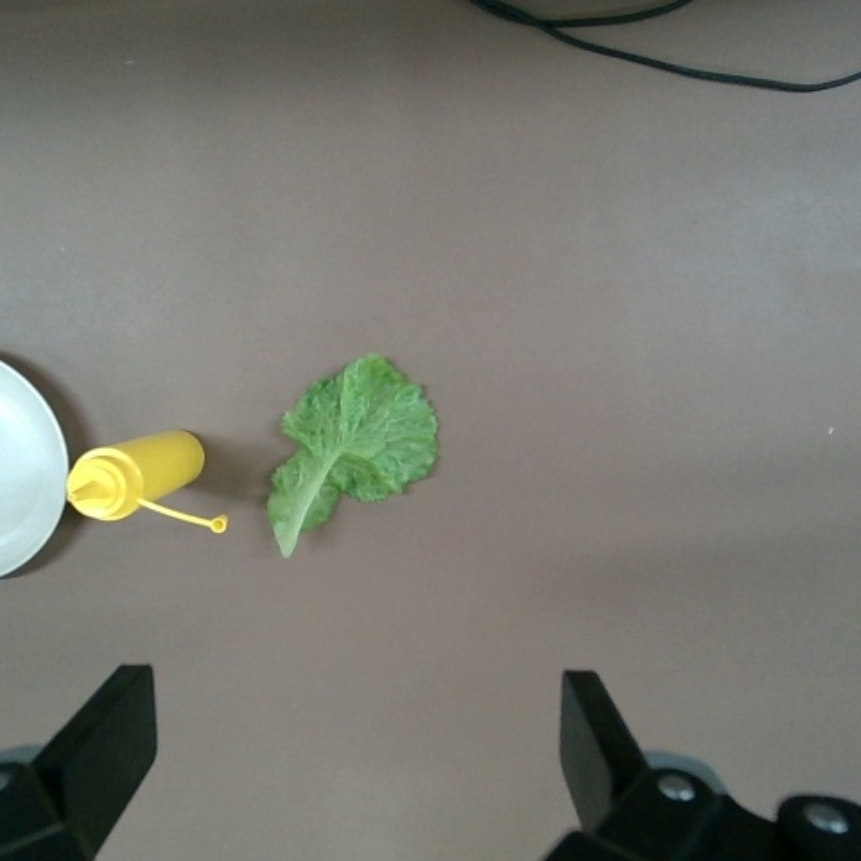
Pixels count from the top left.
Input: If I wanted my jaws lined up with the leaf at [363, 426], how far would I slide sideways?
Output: 0.023 m left, more or less.
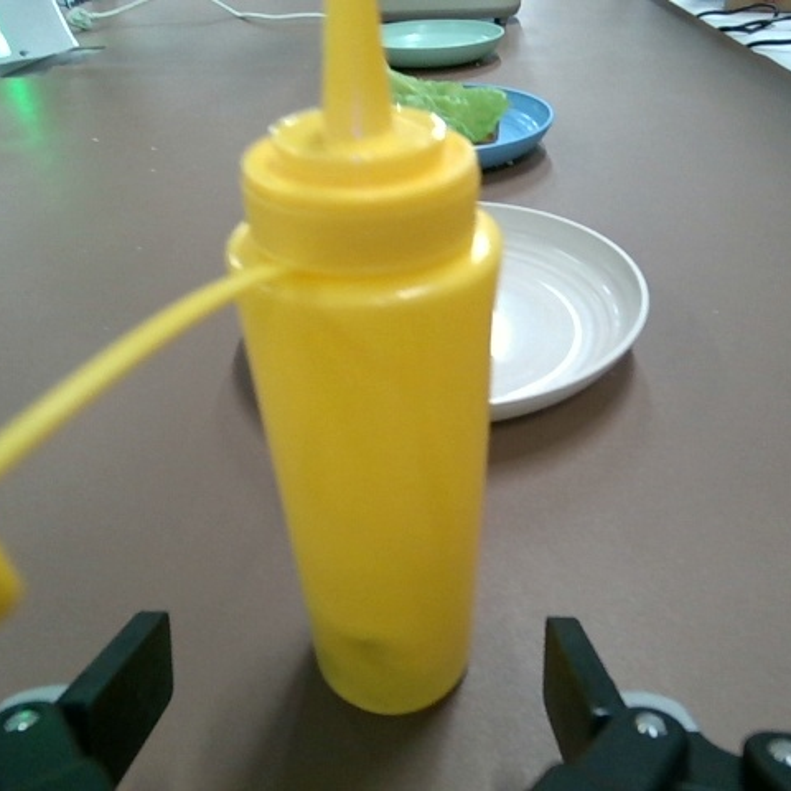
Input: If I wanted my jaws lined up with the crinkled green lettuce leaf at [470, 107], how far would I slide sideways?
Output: 0.065 m right, more or less.
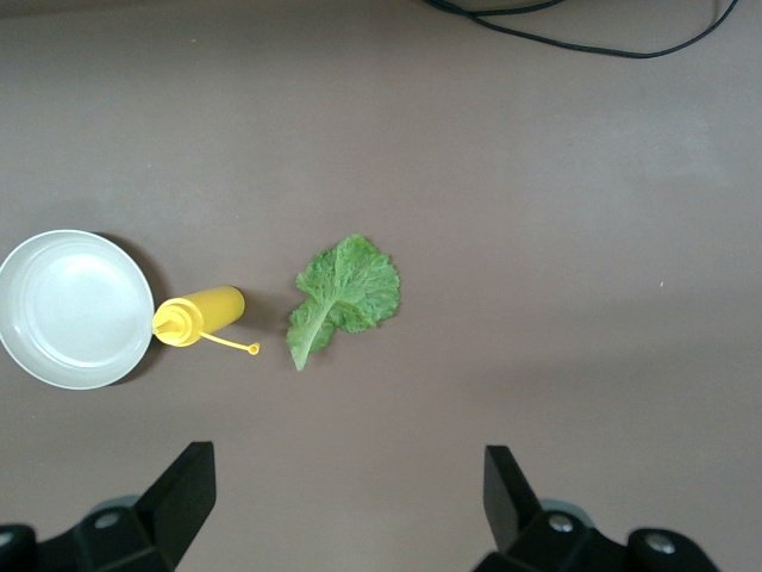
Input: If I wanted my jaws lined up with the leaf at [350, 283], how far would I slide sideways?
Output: 0.026 m left, more or less.
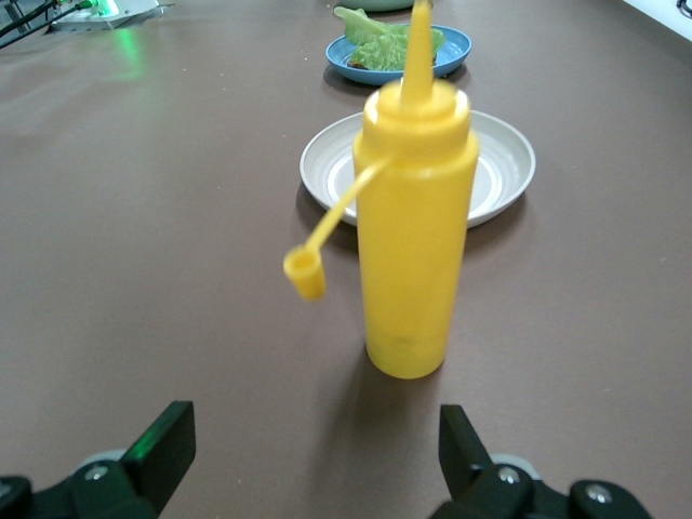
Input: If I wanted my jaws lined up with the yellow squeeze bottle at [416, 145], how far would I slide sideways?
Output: 0.033 m right, more or less.
